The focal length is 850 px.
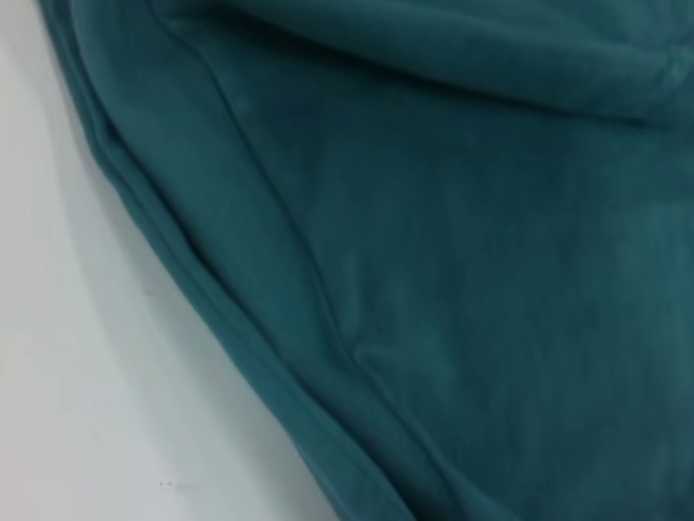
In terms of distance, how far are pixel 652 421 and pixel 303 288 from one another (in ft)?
0.355

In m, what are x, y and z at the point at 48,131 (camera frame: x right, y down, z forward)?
(-0.076, -0.033, 0.218)

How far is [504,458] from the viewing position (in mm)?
220

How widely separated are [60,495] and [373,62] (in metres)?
0.152

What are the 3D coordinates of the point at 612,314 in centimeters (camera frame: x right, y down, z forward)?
(7.9, 1.6, 25.7)

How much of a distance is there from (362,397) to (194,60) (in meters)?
0.103

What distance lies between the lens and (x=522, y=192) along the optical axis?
26.4 centimetres

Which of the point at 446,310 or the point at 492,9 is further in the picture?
the point at 492,9

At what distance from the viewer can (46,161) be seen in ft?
0.704

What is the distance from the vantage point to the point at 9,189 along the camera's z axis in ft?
0.682

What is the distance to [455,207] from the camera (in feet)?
0.826

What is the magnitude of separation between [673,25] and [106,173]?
225mm

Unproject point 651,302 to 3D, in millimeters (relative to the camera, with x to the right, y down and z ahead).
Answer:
(94, 13, 265)

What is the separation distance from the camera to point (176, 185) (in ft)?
0.716

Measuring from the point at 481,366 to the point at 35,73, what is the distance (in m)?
0.141

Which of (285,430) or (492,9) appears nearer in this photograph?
(285,430)

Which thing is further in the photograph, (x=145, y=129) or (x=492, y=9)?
(x=492, y=9)

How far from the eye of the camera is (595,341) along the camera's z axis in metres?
0.250

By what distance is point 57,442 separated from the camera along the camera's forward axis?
0.616 ft

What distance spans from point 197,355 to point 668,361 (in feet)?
0.465

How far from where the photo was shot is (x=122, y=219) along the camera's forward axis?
0.707 feet
